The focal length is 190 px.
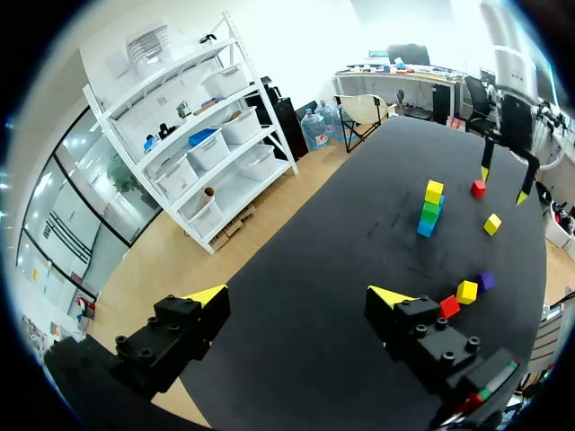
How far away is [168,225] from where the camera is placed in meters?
2.08

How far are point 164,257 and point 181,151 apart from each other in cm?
117.9

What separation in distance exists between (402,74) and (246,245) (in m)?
2.60

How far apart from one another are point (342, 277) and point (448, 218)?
27.0 cm

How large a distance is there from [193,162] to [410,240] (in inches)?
56.27

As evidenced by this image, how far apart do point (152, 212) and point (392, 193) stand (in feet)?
11.17

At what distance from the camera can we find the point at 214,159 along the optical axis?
1.25 meters

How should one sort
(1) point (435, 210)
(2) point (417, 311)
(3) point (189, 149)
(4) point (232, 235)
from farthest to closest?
(4) point (232, 235) → (3) point (189, 149) → (1) point (435, 210) → (2) point (417, 311)

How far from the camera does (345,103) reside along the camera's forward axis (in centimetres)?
141.5

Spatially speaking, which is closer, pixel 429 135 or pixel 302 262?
pixel 302 262

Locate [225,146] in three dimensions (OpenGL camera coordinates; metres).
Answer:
(-0.530, 0.543, -1.268)

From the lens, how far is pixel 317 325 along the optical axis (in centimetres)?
27.9

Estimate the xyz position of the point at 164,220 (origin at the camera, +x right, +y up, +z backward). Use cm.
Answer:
(-187.0, -1.3, -222.9)

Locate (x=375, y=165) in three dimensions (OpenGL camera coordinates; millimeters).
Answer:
(229, 155, -494)

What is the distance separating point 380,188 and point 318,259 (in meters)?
0.24

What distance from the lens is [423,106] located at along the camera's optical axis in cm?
203.3

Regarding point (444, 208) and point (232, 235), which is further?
point (232, 235)

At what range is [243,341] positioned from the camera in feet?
0.95

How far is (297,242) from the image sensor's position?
0.41m

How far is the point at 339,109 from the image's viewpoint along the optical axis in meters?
1.53

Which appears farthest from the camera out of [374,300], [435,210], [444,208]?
[444,208]

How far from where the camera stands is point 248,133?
136.9 cm

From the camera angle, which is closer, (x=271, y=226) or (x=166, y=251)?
(x=271, y=226)
